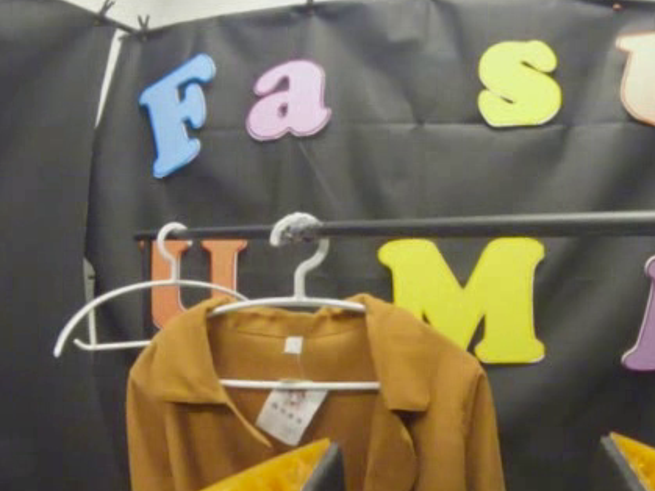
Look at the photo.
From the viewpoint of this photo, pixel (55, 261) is 43.8 in away.
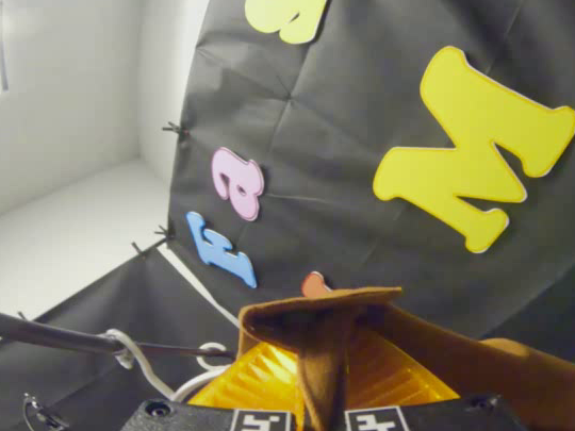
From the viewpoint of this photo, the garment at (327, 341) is 4.5 in away.
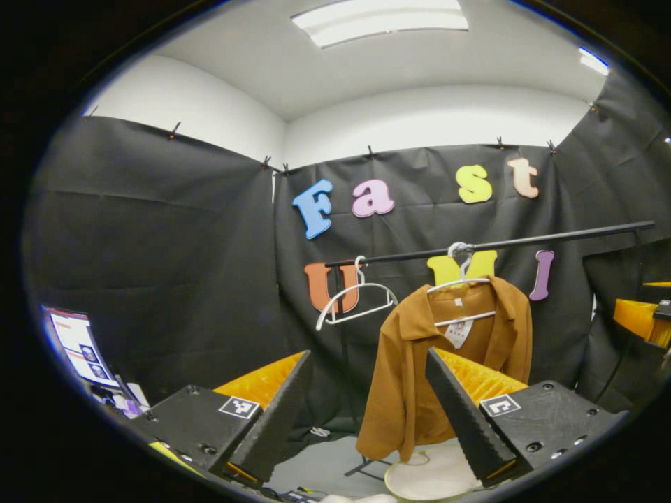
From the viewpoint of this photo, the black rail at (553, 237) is 10.0 in away.
